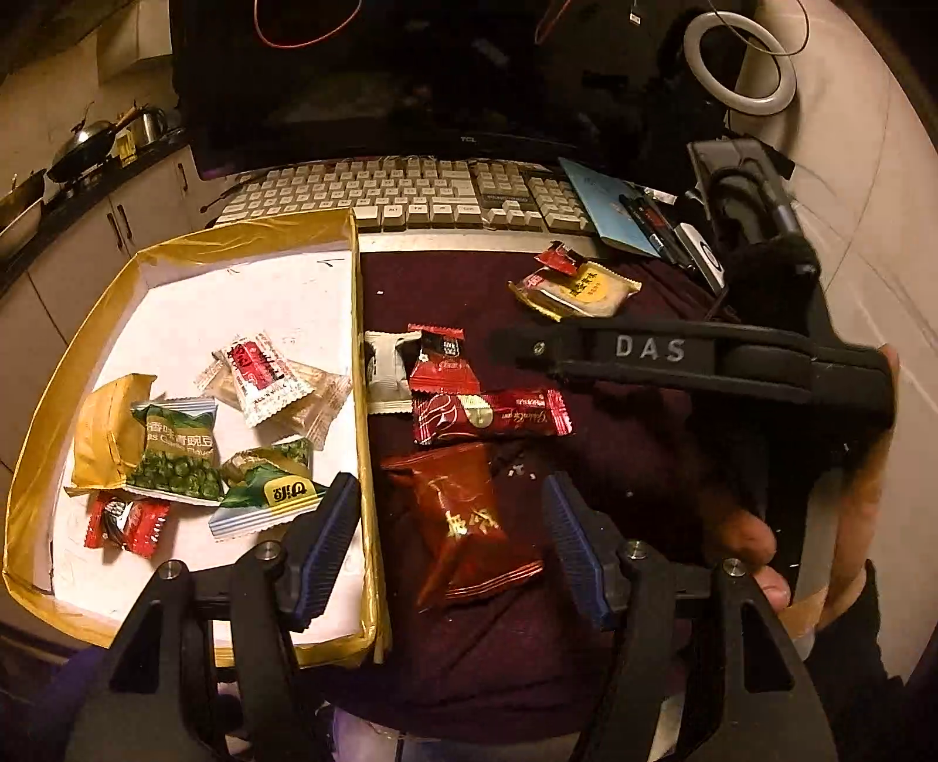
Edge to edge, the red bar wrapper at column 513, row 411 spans 1 inch.
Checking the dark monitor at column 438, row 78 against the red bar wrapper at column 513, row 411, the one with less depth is the red bar wrapper.
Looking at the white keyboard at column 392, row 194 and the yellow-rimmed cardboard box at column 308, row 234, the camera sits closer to the yellow-rimmed cardboard box.
